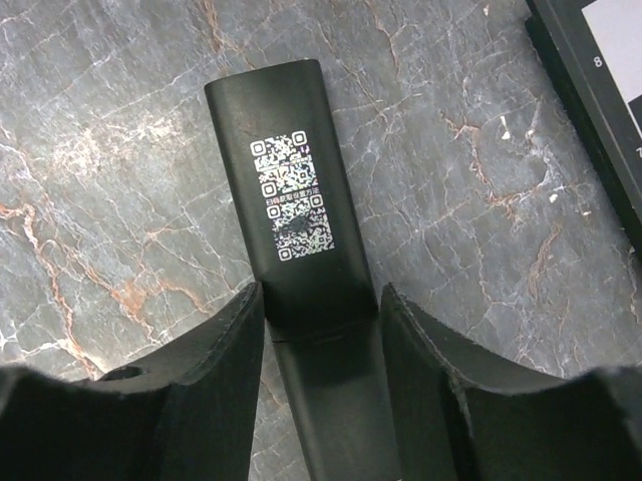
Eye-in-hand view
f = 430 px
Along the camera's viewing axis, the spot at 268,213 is 14.3 centimeters out.
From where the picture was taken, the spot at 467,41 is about 16.1 centimeters away.
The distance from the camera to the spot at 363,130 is 15.9 centimeters.
